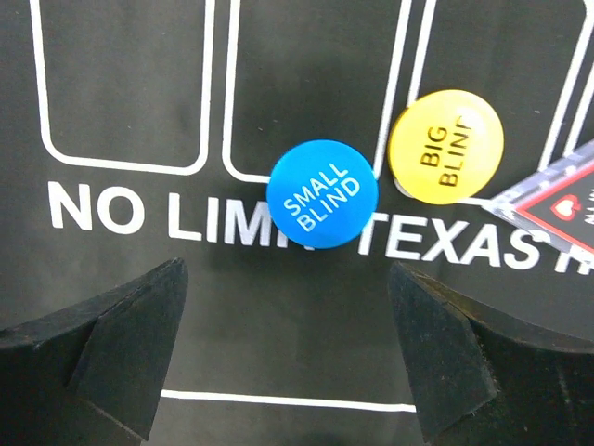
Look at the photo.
Lateral offset direction of the blue disc relative to the TCP: left or right?
right
What's the z-distance of the blue disc from the camera?
around 16.5 cm
